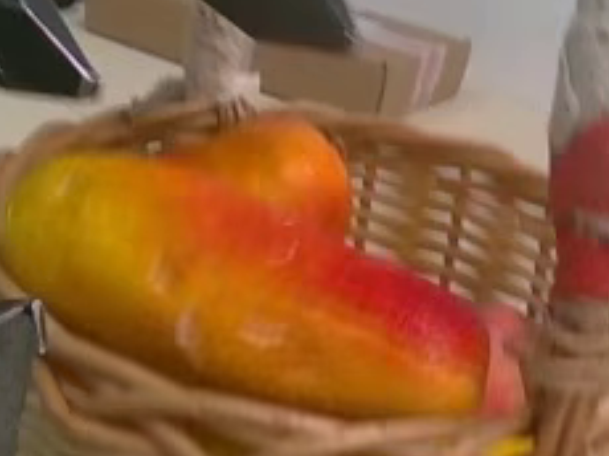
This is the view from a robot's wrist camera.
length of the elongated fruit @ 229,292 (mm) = 109
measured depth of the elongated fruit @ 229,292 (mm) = 209
